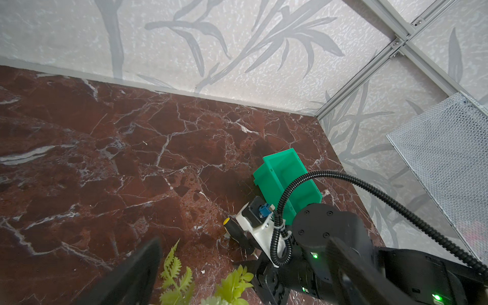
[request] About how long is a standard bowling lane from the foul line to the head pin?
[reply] It is 60 feet, or about 18.3 metres, long.
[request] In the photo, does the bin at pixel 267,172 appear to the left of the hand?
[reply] Nope
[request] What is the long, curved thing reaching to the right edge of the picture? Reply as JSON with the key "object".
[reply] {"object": "black ribbed cable or hose"}
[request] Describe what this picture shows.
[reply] A black and white robot arm with a ribbed hose is next to a green container on a dark reddish-brown marbled surface, with green leaves at the bottom and leaf-patterned walls behind.
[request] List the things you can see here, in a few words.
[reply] Green container, robot arm, ribbed hose, leaves, marbled surface, patterned wall, metal mesh
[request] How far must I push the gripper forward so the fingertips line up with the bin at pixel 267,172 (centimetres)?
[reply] ~28.6 centimetres
